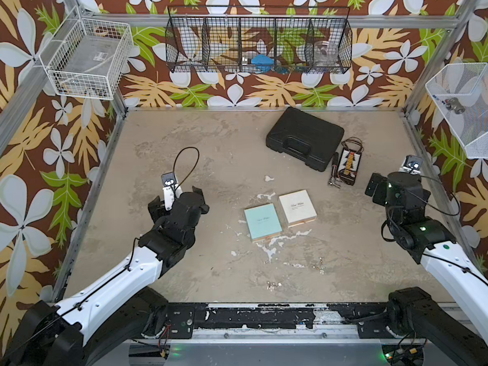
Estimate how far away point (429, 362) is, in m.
0.717
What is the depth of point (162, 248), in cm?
60.1
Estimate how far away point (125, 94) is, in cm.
121.9
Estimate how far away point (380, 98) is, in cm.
124.2
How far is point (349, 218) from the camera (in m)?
0.940
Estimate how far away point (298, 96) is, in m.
1.230
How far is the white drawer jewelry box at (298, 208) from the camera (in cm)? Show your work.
Physical size ~ 10.3 cm
Endpoints: (293, 192), (303, 224)
Size in pixels = sqrt((303 - 293)**2 + (224 - 192)**2) = 34 px
Focal length ~ 300 px
Distance from the camera = focal length * physical size / size in pixels = 300 * 10.3 / 34 = 90.9 cm
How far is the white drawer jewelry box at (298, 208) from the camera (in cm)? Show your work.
Physical size ~ 10.3 cm
Endpoints: (282, 212), (313, 203)
Size in pixels = sqrt((313 - 282)**2 + (212 - 203)**2) = 32 px
Distance from the camera = focal length * physical size / size in pixels = 300 * 10.3 / 32 = 96.6 cm
